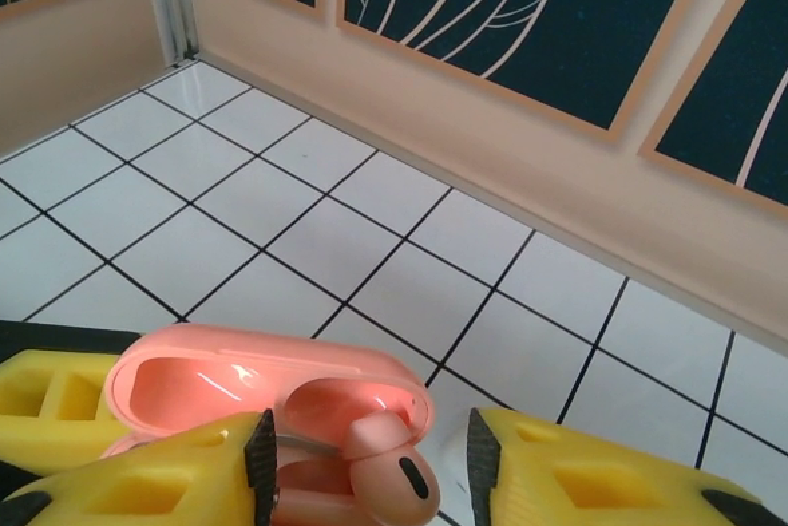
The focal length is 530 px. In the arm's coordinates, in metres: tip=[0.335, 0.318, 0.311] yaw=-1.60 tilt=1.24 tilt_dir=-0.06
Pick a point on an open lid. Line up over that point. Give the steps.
Open lid: at (241, 379)
Going straight down, the gripper lands at: (366, 464)
Error right in the picture ≈ -0.024 m
Error up in the picture ≈ 0.010 m
Picture right, in the arm's axes = (cos(yaw), sin(yaw)) = (cos(-1.60), sin(-1.60)) = (-0.029, -1.000)
Picture up, in the arm's axes = (-sin(yaw), cos(yaw)) = (1.000, -0.029)
Move = error right * picture right + error up * picture up = -0.024 * (-0.029, -1.000) + 0.010 * (1.000, -0.029) = (0.011, 0.024) m
Target = tip + move = (0.335, 0.318) + (0.011, 0.024) = (0.346, 0.342) m
Distance to move = sqrt(0.011^2 + 0.024^2) = 0.026 m
Lined up before moving (within 0.02 m)? 0.026 >= 0.02, so no
